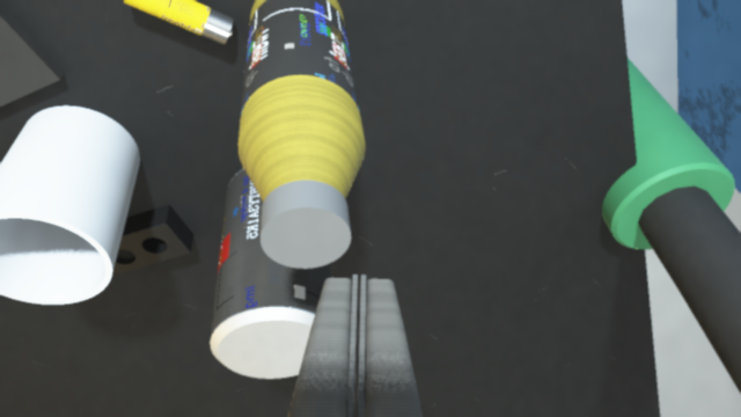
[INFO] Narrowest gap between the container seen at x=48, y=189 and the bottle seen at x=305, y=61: 3.8 in
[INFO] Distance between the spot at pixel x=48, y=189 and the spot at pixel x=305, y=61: 5.7 in
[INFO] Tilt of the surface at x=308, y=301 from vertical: 0 degrees
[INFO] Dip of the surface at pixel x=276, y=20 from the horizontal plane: 90 degrees
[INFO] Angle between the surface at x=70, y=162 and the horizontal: 89 degrees
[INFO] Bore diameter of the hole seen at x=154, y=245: 0.6 in
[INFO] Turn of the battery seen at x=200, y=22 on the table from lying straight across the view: 30 degrees
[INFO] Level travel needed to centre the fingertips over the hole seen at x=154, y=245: 8.5 in
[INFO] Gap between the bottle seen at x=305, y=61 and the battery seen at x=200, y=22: 0.3 in
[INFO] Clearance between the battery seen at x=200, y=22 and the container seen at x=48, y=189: 3.0 in
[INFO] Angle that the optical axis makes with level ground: 45 degrees
